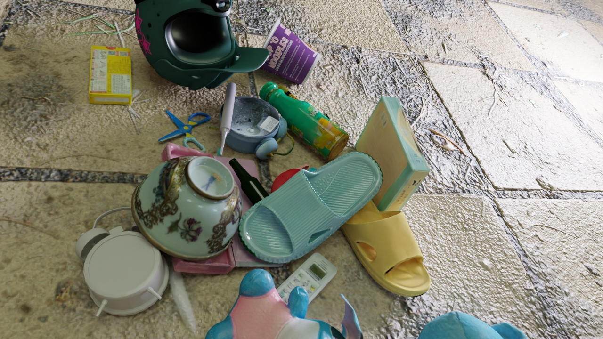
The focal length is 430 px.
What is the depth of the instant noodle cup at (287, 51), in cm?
100.1
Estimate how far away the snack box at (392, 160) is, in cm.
83.1
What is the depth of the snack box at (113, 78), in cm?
85.8
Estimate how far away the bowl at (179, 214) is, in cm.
61.7
